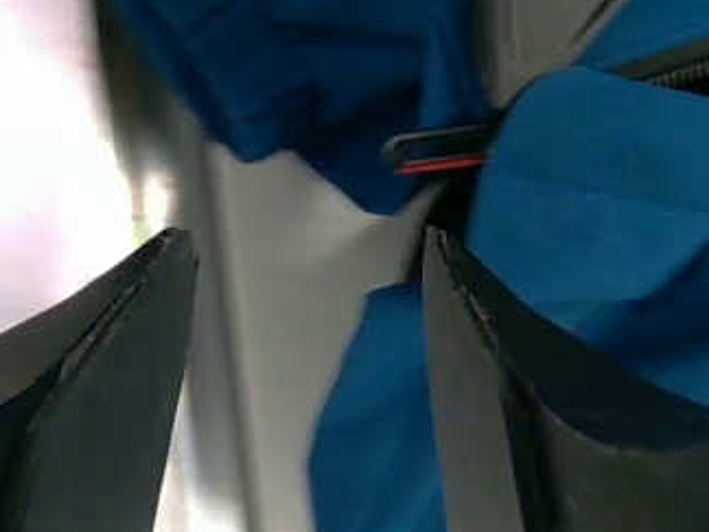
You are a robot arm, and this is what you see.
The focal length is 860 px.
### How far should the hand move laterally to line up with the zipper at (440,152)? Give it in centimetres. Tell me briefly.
3cm to the right.

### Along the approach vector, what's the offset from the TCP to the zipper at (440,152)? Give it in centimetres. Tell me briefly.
About 3cm, forward only.

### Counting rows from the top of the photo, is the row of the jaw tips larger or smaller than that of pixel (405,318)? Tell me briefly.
The row number is smaller for the jaw tips.

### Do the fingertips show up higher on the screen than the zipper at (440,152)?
No.

